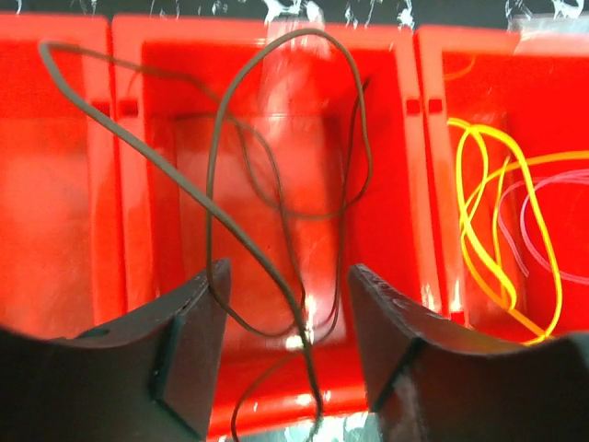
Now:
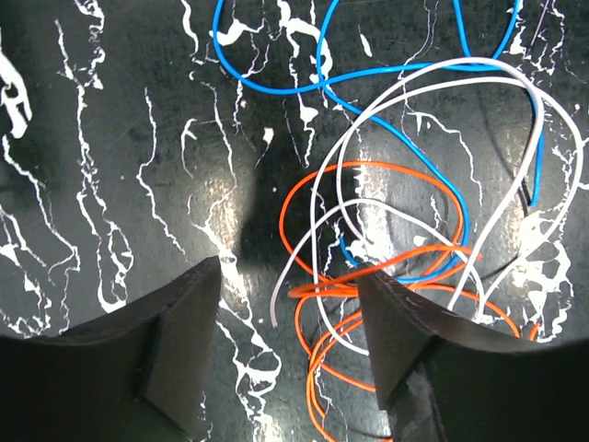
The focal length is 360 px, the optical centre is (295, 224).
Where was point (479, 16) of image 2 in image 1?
out of view
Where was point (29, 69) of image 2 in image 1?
out of view
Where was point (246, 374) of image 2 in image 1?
out of view
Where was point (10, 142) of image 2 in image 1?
out of view
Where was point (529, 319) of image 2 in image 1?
out of view
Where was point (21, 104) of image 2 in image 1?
out of view
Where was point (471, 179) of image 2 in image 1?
out of view
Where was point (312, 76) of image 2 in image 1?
out of view
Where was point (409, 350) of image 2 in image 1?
on the gripper
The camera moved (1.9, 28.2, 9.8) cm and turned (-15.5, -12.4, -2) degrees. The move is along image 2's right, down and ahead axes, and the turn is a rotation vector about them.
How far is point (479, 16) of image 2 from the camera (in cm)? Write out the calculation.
In image 1: out of view, so can't triangulate
Depth ~ 15.6 cm
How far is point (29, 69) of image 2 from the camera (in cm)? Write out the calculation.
In image 1: out of view, so can't triangulate
Depth ~ 16.7 cm
